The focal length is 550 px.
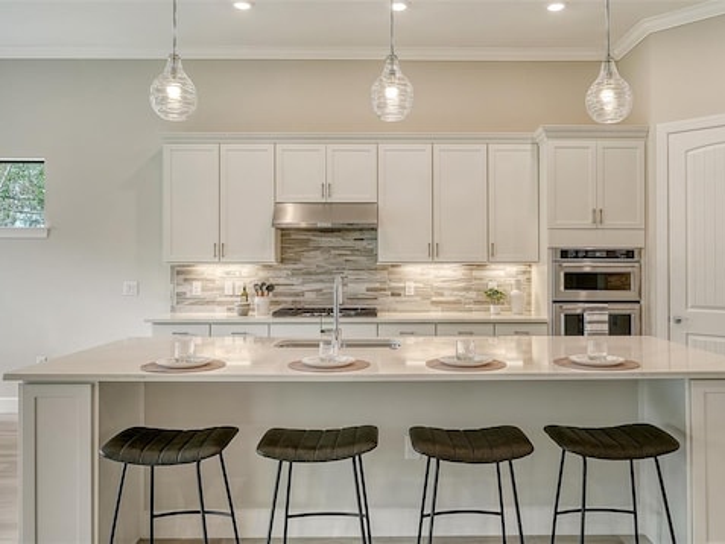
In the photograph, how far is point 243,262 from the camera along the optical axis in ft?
15.2

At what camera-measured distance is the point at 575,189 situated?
166 inches

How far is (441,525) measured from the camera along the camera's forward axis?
8.46 ft

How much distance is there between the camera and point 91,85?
16.5 ft

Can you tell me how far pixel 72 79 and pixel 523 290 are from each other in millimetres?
4387

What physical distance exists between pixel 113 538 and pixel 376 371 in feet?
4.03

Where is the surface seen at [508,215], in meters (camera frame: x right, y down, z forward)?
(1.21, -0.47, 4.49)

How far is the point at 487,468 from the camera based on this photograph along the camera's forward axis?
2.52m

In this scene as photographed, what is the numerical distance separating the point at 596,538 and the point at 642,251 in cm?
244

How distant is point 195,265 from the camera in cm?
481

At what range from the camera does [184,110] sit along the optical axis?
283 centimetres

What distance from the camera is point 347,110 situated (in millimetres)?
4904

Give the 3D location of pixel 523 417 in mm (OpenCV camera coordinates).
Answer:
(747, 672, 2500)

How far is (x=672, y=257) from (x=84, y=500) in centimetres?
398

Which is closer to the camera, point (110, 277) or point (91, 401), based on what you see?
point (91, 401)

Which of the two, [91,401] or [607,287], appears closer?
[91,401]

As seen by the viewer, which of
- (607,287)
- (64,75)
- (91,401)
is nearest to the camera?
(91,401)

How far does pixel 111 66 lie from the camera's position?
16.4ft

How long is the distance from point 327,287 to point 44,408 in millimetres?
2898

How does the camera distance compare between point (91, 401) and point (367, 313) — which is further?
point (367, 313)

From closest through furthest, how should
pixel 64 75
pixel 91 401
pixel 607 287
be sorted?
pixel 91 401 < pixel 607 287 < pixel 64 75

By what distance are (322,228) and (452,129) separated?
1445mm

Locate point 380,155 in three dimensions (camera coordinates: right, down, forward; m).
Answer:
(0.16, -0.96, 4.55)
